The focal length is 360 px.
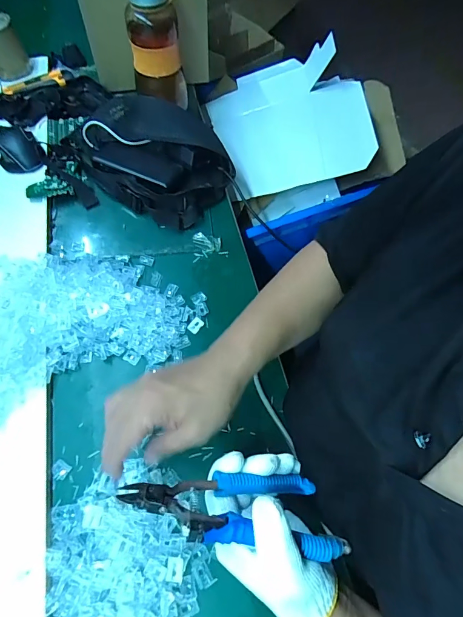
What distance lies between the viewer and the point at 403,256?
0.273 m

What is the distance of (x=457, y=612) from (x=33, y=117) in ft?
2.832

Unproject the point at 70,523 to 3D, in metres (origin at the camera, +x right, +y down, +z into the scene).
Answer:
(-0.171, 0.229, 0.383)

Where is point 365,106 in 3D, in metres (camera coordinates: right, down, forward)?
(0.289, -0.437, 0.780)

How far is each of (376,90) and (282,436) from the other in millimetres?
875

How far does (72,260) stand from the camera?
1.783 ft

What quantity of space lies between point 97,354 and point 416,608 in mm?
408

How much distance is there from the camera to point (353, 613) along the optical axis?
1.019 feet

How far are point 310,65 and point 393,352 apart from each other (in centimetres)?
76.4

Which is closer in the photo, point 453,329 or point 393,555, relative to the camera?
point 453,329

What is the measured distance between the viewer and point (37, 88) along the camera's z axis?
712mm

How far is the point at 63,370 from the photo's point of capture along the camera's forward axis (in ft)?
1.531

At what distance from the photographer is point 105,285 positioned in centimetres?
49.0

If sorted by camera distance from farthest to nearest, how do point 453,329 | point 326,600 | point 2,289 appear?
1. point 2,289
2. point 326,600
3. point 453,329

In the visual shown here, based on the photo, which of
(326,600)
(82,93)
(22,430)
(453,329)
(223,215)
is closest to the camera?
(453,329)

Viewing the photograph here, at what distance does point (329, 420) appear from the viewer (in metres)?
0.332

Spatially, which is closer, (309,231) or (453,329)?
(453,329)

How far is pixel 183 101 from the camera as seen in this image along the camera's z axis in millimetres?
677

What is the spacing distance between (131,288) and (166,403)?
22.9cm

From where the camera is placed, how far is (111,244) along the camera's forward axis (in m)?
0.562

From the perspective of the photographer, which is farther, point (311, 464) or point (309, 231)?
point (309, 231)

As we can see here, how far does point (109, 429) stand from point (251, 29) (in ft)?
4.662

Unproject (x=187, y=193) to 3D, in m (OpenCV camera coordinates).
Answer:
(-0.072, -0.187, 0.587)
